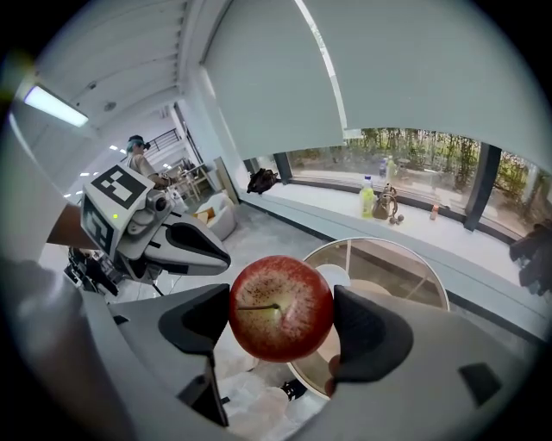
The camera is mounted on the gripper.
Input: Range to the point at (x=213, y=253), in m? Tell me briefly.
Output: Relative to the camera, the point at (x=213, y=253) sits at a depth of 0.174 meters.
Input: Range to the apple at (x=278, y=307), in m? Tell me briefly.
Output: Relative to the camera, the apple at (x=278, y=307) sits at a depth of 0.065 meters.
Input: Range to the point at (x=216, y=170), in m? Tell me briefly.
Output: Relative to the camera, the point at (x=216, y=170) sits at a depth of 3.041 meters.
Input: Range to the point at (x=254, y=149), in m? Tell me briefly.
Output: Relative to the camera, the point at (x=254, y=149) sits at a depth of 1.697 meters.
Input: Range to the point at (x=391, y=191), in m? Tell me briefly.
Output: Relative to the camera, the point at (x=391, y=191) sits at a depth of 0.636 meters.
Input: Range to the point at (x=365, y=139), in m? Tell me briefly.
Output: Relative to the camera, the point at (x=365, y=139) sits at a depth of 0.827 meters.
